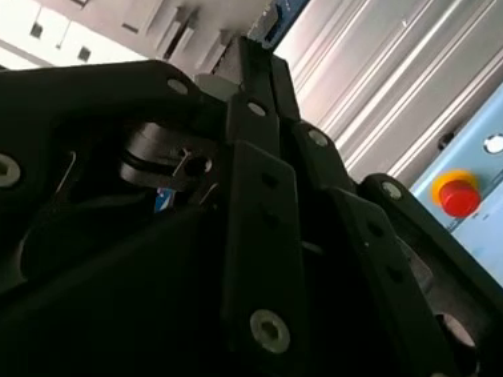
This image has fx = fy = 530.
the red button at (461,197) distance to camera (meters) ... 0.401
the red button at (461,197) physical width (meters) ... 0.029
